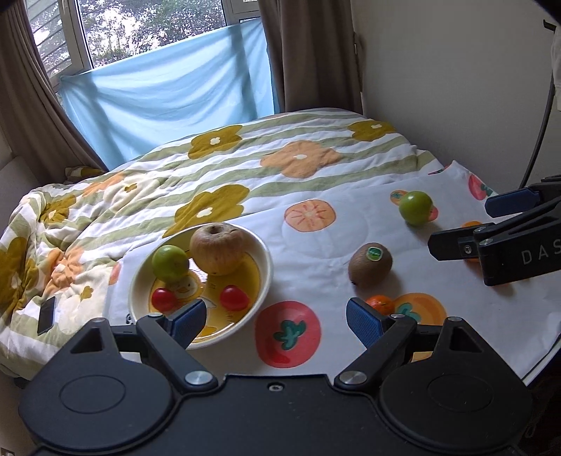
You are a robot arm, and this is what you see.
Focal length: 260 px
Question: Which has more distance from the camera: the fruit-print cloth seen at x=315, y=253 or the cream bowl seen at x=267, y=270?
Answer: fruit-print cloth

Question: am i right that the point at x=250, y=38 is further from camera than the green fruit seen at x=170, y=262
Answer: yep

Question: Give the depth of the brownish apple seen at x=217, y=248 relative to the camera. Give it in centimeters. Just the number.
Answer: 30.4

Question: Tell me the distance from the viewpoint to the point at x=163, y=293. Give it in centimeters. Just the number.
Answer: 30.7

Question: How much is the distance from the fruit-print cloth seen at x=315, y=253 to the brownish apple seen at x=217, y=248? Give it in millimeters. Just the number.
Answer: 137

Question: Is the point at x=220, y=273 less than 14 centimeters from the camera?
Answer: nope

